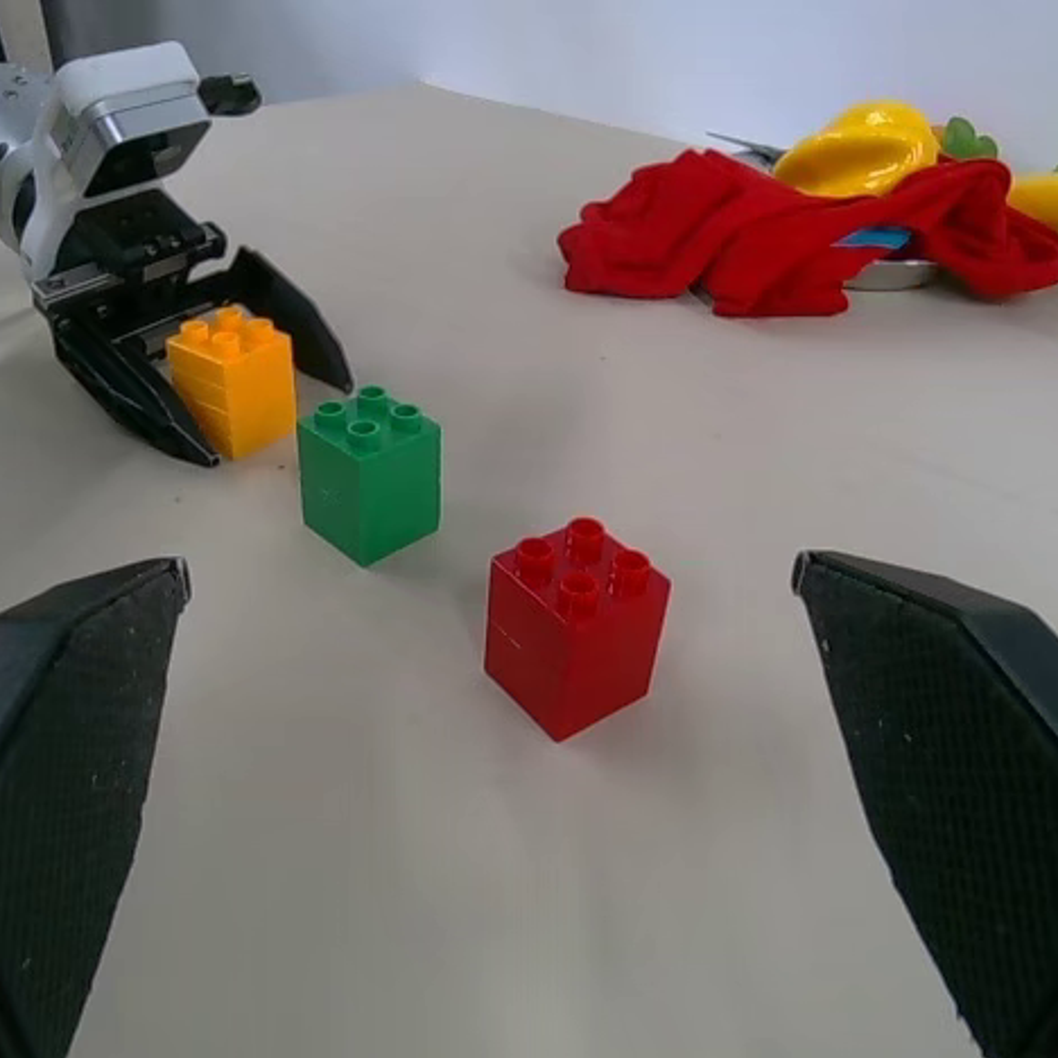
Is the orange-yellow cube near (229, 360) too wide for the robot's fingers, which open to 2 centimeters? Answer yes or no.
Yes

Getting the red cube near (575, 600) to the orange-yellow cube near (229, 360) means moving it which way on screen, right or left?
left

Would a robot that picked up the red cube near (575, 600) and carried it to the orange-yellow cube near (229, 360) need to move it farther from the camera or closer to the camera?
farther

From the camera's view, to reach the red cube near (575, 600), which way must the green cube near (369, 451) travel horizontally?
right

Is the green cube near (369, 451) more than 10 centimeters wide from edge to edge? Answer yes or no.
No

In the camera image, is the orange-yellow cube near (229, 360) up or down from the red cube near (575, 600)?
up

